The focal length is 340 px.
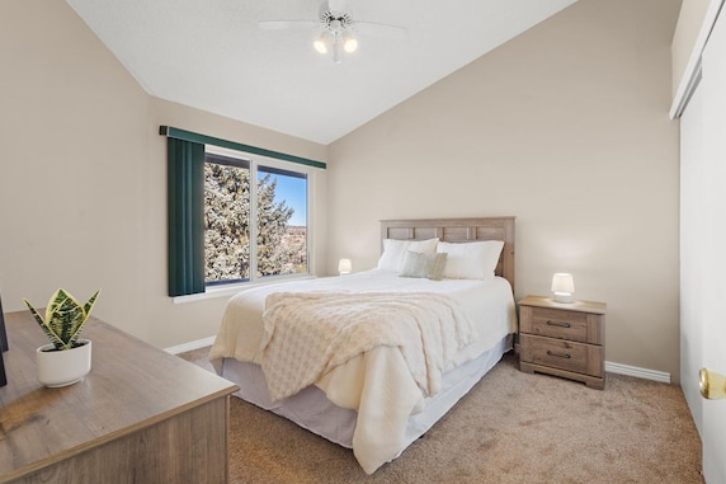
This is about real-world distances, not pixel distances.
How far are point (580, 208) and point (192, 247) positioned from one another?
12.2ft

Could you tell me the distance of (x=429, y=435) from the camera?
80.3 inches

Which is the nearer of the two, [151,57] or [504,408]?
[504,408]

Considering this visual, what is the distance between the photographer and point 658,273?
269 cm

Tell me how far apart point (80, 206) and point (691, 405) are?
453 centimetres

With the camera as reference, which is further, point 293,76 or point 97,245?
point 293,76

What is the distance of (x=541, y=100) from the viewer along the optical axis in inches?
126

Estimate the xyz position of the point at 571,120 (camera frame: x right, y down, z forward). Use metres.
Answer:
(1.92, -1.12, 3.05)

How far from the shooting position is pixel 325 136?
4.78 metres

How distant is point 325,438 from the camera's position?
203 cm

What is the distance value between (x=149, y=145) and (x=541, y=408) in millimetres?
3898

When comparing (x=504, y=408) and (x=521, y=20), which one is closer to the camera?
(x=504, y=408)

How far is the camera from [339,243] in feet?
16.2

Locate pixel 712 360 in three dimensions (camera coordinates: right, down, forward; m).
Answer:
(1.55, 0.52, 1.48)

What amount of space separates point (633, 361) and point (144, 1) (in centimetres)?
466

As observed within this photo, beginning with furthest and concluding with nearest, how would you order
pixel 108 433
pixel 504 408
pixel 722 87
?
pixel 504 408 > pixel 722 87 > pixel 108 433

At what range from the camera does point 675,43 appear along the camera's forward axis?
7.94 ft

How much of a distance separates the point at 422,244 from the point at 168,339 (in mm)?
2729

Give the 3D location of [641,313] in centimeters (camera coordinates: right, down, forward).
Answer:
(231, 59, 277)

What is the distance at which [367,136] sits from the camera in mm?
4587

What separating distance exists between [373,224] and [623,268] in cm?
273

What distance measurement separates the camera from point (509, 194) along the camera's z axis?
3420 mm

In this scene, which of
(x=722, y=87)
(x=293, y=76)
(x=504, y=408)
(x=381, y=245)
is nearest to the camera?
(x=722, y=87)
